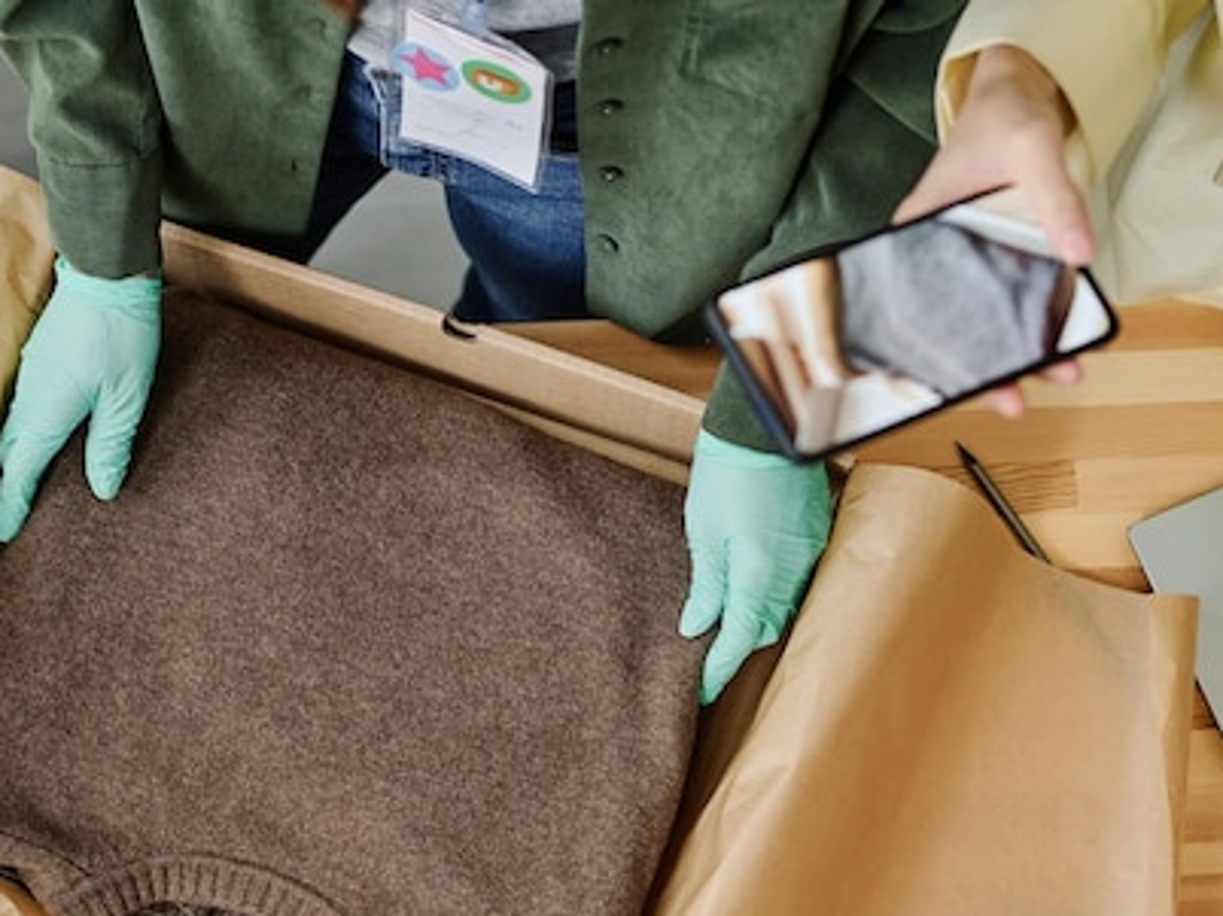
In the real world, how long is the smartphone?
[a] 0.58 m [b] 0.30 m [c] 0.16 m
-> [c]
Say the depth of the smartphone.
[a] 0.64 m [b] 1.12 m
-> [b]
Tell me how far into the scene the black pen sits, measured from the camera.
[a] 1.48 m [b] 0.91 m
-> [a]
